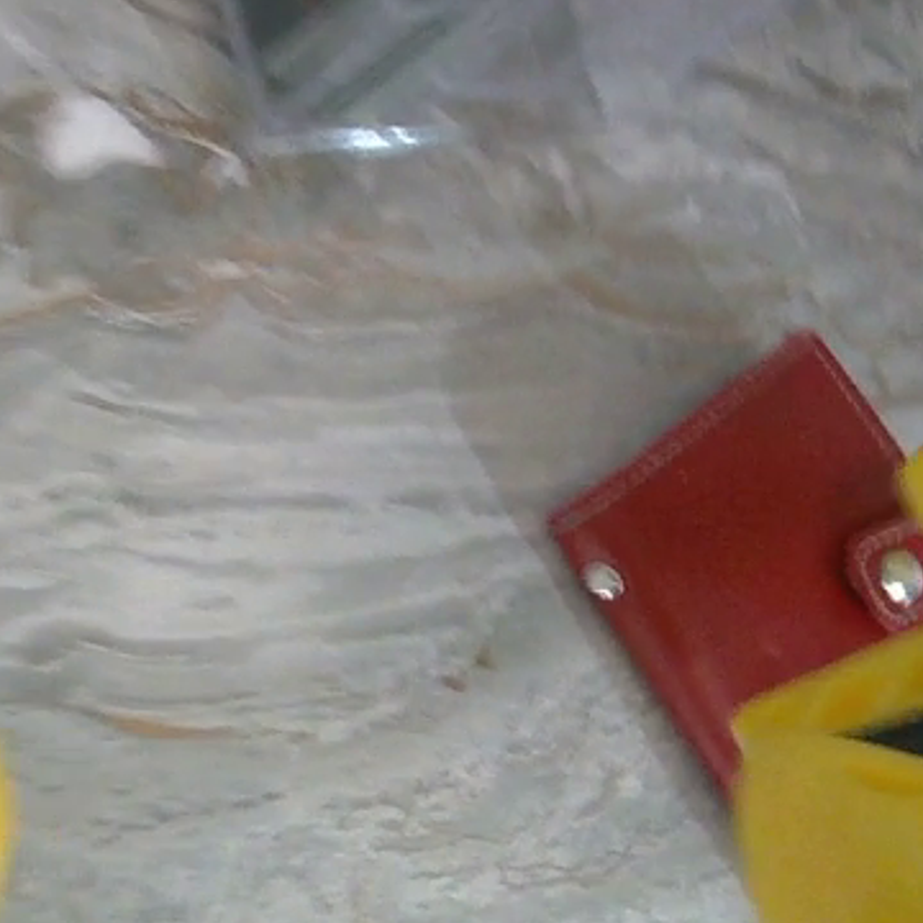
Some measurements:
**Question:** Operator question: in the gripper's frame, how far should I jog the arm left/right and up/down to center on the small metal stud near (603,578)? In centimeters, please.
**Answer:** Right: 4.8 cm / down: 4.7 cm

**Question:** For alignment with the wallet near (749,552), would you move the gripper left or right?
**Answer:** Right

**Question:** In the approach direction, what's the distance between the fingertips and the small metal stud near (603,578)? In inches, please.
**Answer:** ~4.0 in

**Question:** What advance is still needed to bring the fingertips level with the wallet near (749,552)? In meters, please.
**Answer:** ~0.107 m

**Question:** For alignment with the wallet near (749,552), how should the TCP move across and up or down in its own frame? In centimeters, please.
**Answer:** Right: 7.9 cm / down: 4.5 cm

